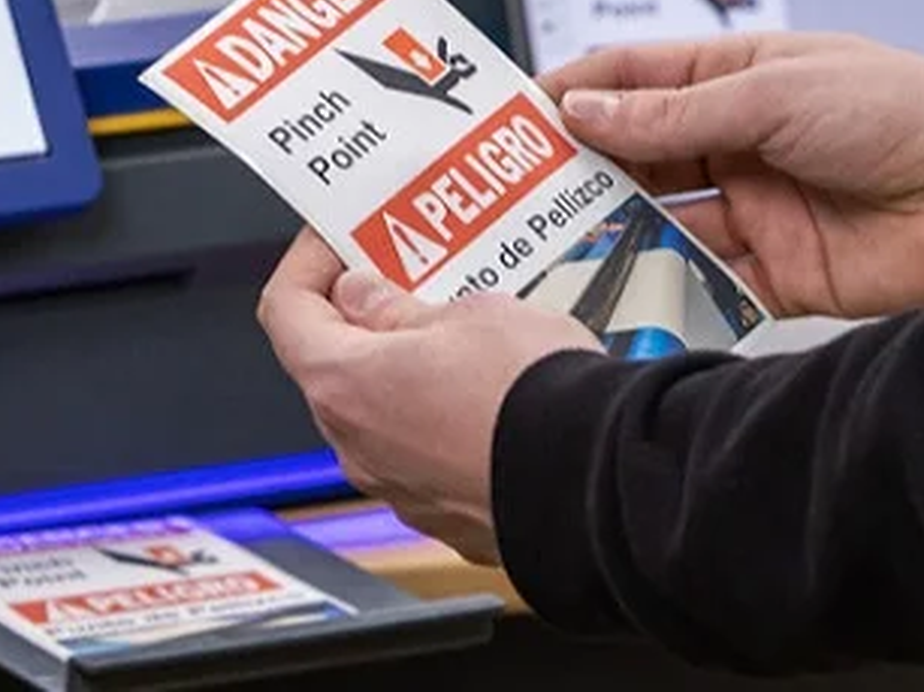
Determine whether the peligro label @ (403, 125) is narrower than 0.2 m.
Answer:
yes
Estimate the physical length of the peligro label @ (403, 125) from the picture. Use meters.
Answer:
0.20 m
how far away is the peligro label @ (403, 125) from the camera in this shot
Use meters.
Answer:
2.01 m
